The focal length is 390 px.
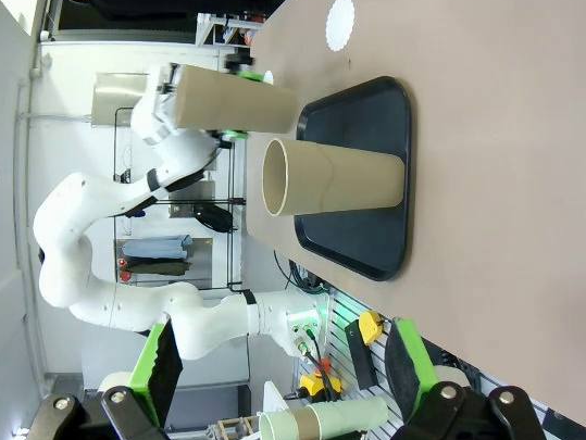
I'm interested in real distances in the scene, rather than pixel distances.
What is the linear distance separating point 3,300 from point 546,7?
3.993 metres

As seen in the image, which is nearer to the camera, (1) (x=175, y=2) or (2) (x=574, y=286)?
(2) (x=574, y=286)

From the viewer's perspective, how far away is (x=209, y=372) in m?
4.356

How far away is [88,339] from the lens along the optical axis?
3743 millimetres

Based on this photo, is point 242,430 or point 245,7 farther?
point 242,430

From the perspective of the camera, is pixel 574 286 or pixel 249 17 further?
pixel 249 17

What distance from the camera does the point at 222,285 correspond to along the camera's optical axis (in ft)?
13.928

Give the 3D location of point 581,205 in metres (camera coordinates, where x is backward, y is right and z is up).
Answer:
(-0.250, 0.224, 0.011)

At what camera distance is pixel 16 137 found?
3211 millimetres

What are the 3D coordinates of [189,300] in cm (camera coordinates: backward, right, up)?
(-90.1, -24.3, -19.0)

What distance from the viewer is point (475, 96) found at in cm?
34.9

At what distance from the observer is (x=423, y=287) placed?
1.430 feet

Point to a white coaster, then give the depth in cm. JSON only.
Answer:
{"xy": [338, 22], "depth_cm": 59.5}

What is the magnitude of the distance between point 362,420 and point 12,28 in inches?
158.18

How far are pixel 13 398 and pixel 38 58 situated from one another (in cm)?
353.2

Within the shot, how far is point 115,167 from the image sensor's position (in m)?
3.763

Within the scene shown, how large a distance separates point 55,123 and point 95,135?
0.468m

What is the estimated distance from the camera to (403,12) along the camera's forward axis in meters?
0.440
